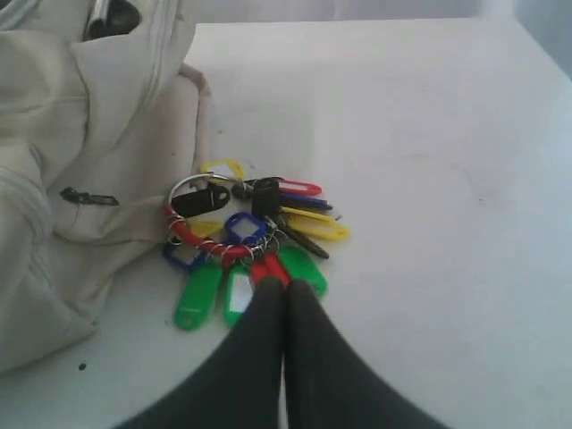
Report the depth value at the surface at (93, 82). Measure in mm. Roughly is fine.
223 mm
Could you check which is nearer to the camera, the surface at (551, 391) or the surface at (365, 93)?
The surface at (551, 391)
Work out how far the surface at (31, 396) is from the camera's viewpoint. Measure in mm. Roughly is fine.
254 mm
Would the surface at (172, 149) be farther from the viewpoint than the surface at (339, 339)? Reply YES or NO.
YES
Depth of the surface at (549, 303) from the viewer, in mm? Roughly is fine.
272 mm
